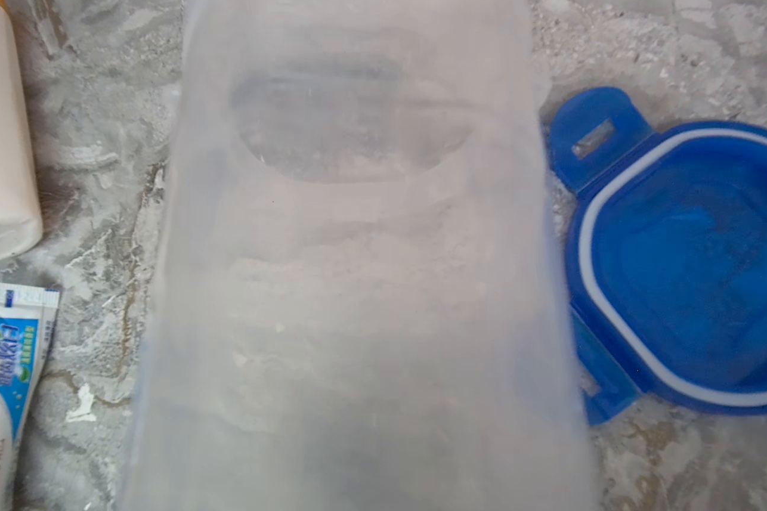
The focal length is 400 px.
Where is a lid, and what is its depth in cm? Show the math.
Position in the image: (732, 276)
Endpoints: (727, 410), (740, 125)
Size in pixels = sqrt((740 - 727)^2 + (410 - 125)^2) = 285 px
True size: about 8.5 cm
Depth = focal length * true size / size in pixels = 400 * 8.5 / 285 = 11.9 cm
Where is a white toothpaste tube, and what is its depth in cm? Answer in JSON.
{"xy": [4, 316], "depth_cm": 15.4}
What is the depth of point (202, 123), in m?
0.17
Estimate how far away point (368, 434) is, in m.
0.14
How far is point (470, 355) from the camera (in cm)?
13.6
